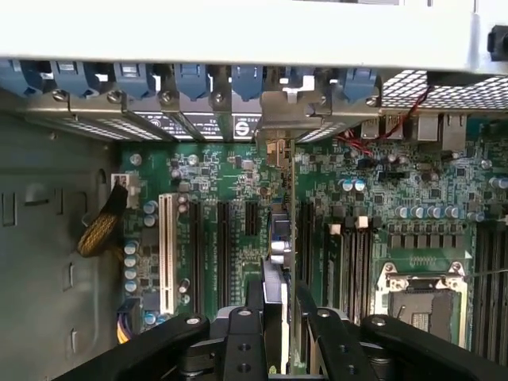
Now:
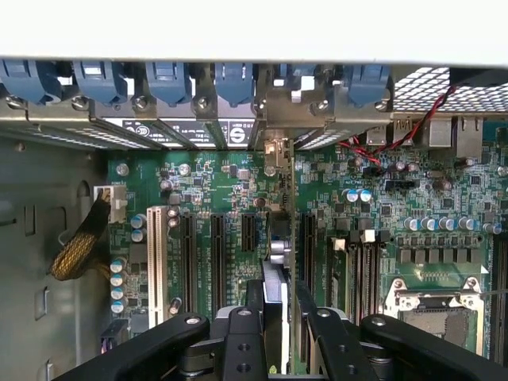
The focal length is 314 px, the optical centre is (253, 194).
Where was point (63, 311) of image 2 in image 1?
[81, 289]
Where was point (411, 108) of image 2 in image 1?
[401, 105]
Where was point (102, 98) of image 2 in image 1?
[135, 92]
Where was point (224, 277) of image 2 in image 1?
[229, 259]
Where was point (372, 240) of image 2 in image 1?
[365, 225]
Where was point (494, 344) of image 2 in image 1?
[476, 323]
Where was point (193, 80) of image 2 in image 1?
[211, 78]
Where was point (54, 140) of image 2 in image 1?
[80, 130]
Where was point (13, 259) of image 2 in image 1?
[46, 235]
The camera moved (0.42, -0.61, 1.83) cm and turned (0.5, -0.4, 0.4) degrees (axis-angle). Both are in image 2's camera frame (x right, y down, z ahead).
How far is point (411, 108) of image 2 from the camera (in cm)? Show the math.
Same point in image 1: (401, 105)
Lens distortion: small
Corrected for the turn = (401, 105) rotated by (-0.5, 0.4, -0.4) degrees = (403, 107)
Parallax in x = 403 - 411 = -8 px, too small to triangulate
Depth ≈ 16.6 cm
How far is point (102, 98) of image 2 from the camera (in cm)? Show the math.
Same point in image 1: (135, 92)
Lens distortion: small
Corrected for the turn = (135, 92) rotated by (-0.5, 0.4, -0.4) degrees = (137, 96)
Parallax in x = 137 - 102 = 35 px
Pixels from centre = 137 - 253 = -116 px
Depth = (focal length * move right - pixels from centre * move ahead) / parallax = (314 * 0.42 - (-116) * 1.83) / 35 = (131.88 - (-212.28)) / 35 = 344.16 / 35 = 9.8 cm
